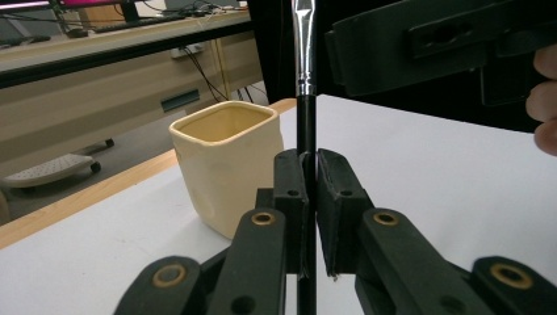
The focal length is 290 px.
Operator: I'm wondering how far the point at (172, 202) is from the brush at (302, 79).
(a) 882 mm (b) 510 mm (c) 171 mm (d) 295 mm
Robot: (d) 295 mm
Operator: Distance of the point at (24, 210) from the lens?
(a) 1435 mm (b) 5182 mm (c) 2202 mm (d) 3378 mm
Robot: (a) 1435 mm
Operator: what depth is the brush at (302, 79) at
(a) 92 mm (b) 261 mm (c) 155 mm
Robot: (a) 92 mm
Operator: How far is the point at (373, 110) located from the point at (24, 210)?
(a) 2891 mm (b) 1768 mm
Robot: (b) 1768 mm
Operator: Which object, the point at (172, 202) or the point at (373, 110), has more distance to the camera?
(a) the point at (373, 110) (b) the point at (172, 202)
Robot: (a) the point at (373, 110)
